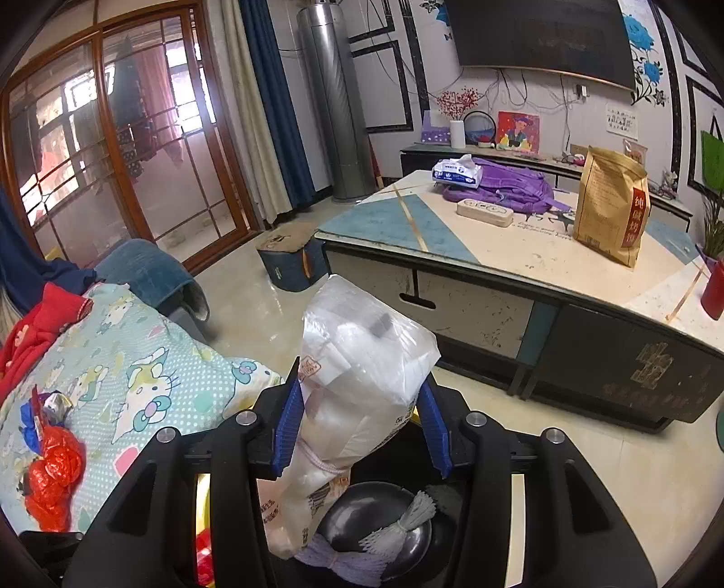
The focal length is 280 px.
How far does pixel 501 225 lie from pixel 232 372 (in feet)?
2.21

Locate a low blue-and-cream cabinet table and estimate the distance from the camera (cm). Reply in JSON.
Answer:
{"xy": [521, 253], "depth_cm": 52.9}

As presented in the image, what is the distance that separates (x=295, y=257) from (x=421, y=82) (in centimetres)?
165.7

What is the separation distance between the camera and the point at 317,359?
8.5cm

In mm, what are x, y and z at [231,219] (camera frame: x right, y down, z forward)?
(-1027, -623, 2011)

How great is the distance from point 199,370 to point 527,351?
0.66 meters

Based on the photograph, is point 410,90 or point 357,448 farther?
point 410,90

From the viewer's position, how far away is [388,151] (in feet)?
7.00

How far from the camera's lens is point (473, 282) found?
1.839 feet

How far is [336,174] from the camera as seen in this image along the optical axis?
215.3 centimetres

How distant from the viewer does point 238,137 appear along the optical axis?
1627 millimetres

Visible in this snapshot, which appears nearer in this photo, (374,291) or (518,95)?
(374,291)

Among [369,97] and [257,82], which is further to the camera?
[369,97]

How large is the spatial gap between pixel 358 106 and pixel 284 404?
232.7cm

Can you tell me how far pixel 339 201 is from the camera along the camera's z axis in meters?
2.27

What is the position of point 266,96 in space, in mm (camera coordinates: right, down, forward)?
(-656, -1413, 1497)

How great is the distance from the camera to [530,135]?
4.377ft

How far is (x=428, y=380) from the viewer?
0.332 ft
